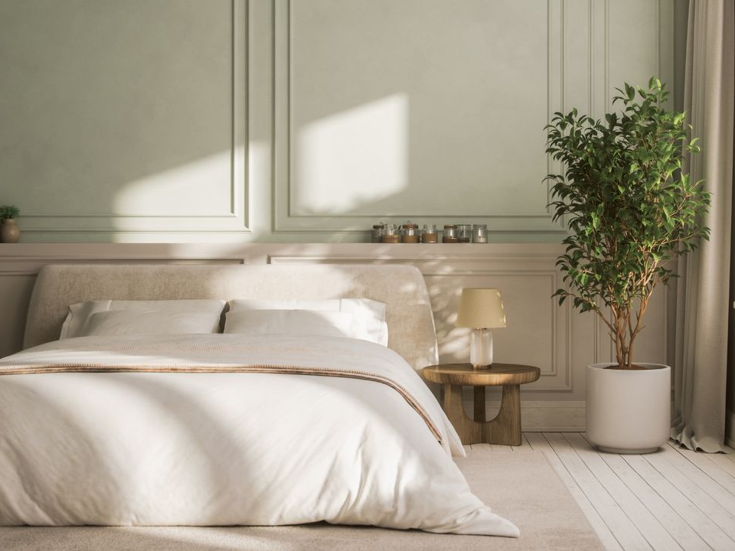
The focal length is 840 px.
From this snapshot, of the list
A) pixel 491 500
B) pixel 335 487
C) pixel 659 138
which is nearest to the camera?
pixel 335 487

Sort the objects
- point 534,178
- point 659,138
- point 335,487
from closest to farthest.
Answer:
point 335,487, point 659,138, point 534,178

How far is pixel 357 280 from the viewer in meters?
4.87

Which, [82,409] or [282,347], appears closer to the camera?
[82,409]

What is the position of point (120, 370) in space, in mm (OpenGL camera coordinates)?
(-887, -343, -3057)

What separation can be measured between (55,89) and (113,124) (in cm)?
41

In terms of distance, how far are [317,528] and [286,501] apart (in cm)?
13

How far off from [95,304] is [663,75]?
3.58m

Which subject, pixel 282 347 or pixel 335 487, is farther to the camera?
pixel 282 347

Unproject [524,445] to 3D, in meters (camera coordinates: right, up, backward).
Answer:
(0.86, -0.94, -4.60)

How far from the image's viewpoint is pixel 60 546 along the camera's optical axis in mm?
2453

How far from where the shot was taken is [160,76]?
513 centimetres

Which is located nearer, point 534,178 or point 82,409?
point 82,409

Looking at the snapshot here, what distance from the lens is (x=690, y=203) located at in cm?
424

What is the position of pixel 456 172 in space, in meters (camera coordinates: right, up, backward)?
(0.54, 0.63, -5.08)

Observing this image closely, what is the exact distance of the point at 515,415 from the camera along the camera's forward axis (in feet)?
14.9

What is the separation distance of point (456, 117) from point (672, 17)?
142 centimetres

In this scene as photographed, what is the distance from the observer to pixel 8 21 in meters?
5.15

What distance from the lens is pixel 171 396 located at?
2.82 meters

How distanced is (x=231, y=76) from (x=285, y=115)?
0.41m

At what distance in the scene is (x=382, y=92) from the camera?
5.09 m

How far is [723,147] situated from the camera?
4.42 meters

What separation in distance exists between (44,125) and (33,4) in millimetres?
730
